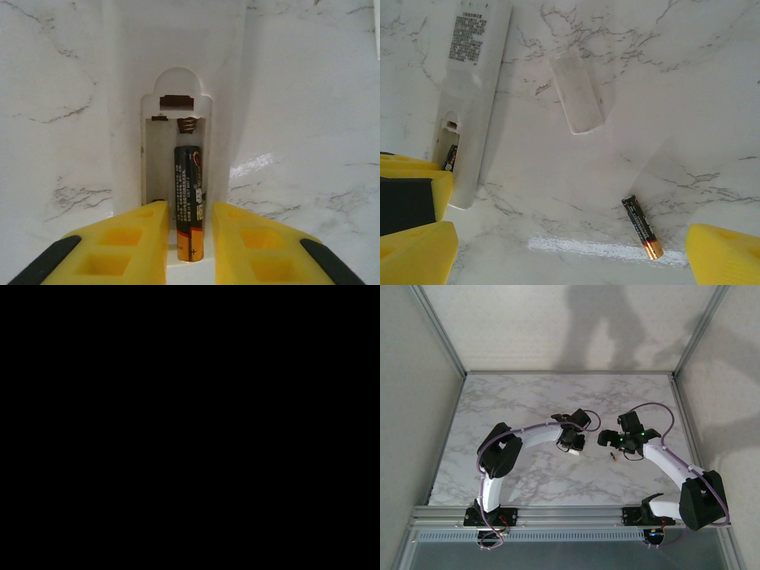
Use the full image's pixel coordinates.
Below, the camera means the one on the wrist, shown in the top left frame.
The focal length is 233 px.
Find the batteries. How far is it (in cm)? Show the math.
Pixel: (189, 190)
Edges: (187, 145), (191, 261)
Span in pixels = sqrt((191 - 187)^2 + (261 - 145)^2) = 116 px
Actual span: about 4.6 cm
Depth = focal length * actual span / span in pixels = 233 * 4.6 / 116 = 9.2 cm
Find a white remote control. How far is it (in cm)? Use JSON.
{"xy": [178, 66], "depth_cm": 7.7}
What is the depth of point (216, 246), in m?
0.088
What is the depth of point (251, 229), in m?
0.070
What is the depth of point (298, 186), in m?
0.126
